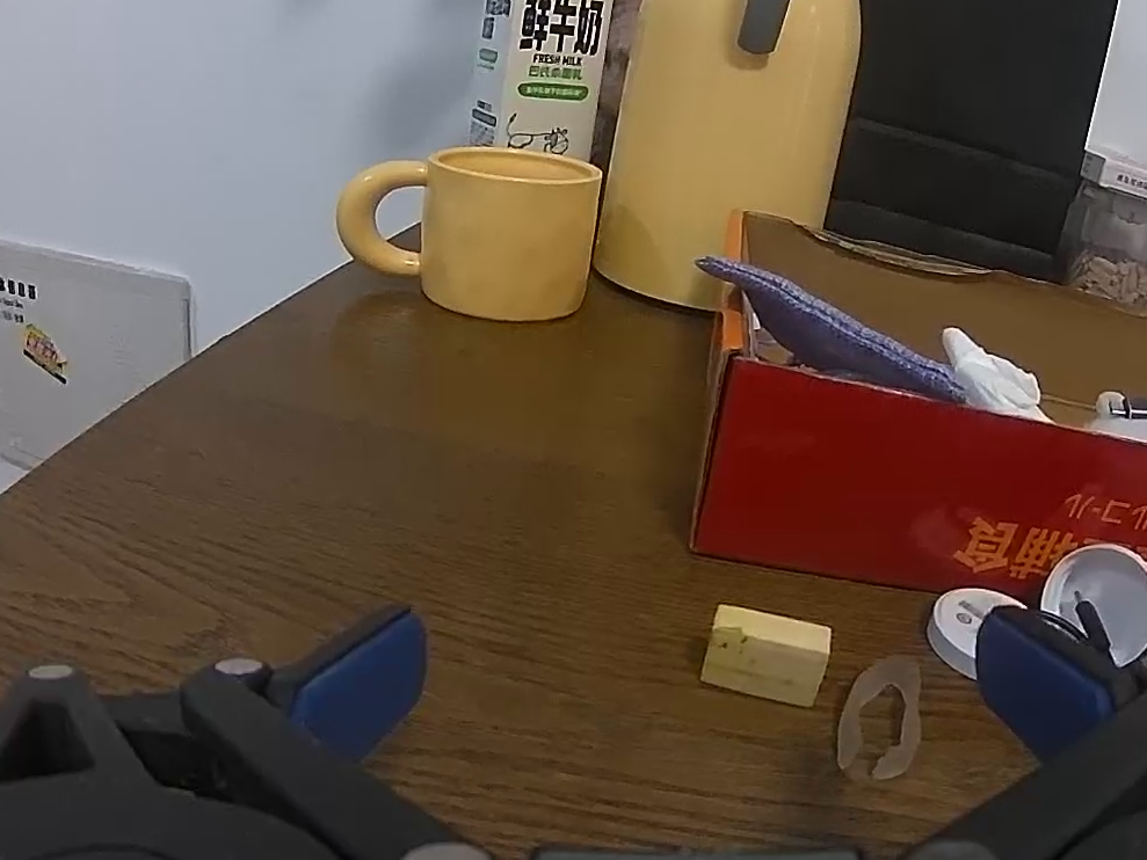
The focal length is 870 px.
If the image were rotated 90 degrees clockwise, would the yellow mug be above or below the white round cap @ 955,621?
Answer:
above
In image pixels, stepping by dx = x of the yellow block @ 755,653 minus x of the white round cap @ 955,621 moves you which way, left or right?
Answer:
left
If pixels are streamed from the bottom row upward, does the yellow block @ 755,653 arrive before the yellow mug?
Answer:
yes
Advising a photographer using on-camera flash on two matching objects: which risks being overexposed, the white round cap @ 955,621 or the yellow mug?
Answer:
the white round cap
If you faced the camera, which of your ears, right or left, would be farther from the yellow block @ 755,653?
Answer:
right
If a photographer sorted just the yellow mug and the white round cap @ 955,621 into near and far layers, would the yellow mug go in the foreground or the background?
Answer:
the background
